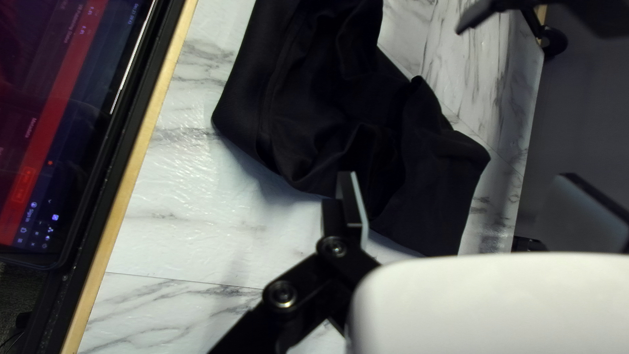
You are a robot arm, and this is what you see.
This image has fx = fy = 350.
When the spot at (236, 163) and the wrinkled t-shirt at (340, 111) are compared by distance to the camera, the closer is the spot at (236, 163).
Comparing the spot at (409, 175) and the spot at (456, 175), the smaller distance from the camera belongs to the spot at (409, 175).
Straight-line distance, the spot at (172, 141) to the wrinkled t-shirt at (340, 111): 17.0 cm.
